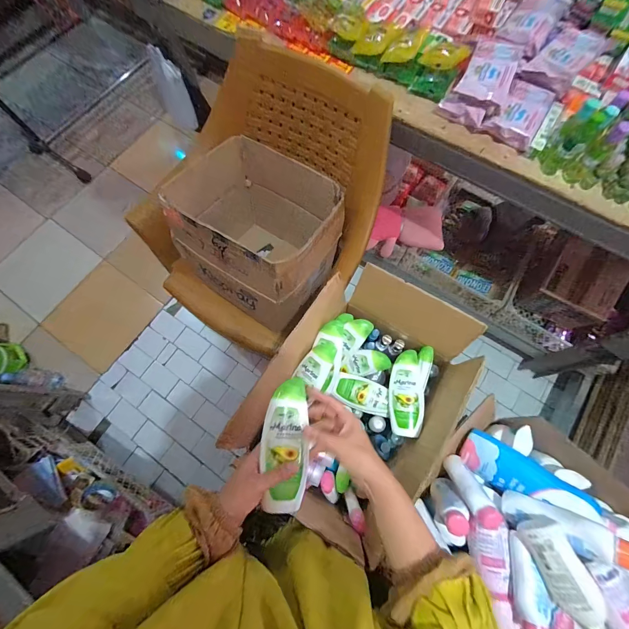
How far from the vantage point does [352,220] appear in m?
0.805

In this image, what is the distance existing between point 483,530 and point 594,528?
0.476ft

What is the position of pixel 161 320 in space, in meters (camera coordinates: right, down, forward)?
(-0.681, 0.026, 1.350)

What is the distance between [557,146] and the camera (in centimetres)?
57.8

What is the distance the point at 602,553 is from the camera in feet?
1.338

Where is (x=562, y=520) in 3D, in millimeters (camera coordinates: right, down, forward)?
(367, 305, 448)

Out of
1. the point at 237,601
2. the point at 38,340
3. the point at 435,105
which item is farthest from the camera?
the point at 38,340

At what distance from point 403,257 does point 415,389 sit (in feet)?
2.326

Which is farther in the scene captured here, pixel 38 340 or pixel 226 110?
pixel 38 340

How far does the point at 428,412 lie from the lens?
62.8 centimetres

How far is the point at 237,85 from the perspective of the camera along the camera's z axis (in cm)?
78.1

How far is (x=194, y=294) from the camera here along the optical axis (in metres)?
1.043

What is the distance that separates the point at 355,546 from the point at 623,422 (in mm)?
913

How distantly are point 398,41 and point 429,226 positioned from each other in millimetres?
606

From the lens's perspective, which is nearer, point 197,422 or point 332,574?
point 332,574

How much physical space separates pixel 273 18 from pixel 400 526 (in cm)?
107.7

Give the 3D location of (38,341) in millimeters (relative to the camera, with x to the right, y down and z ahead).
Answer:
(-1224, 120, 1347)

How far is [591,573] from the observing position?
426mm

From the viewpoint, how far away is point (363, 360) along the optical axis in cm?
66.3

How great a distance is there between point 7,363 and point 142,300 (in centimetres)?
74.9

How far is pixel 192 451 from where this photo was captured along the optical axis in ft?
3.995

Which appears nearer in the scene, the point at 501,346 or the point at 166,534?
the point at 166,534

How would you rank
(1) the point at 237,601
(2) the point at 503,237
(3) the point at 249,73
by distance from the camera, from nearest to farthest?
1. (1) the point at 237,601
2. (3) the point at 249,73
3. (2) the point at 503,237
